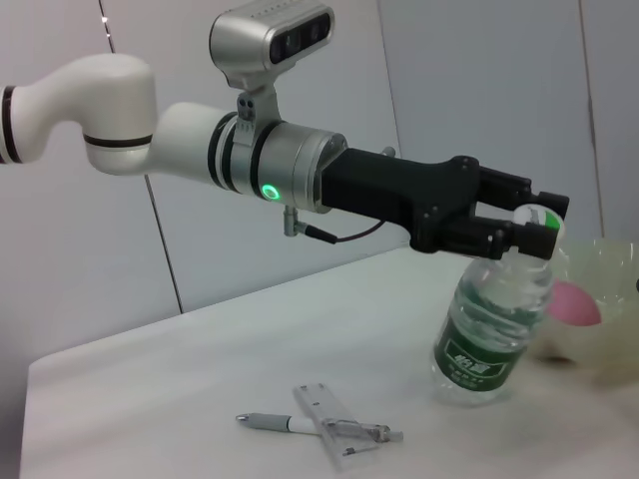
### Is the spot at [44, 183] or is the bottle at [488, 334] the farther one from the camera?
the spot at [44, 183]

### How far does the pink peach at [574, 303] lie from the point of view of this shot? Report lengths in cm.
50.5 cm

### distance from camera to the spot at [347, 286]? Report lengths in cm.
86.5 cm

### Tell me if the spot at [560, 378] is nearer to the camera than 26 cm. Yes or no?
no

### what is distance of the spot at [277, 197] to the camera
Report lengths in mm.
418 mm

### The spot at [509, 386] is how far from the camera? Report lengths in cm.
49.7 cm

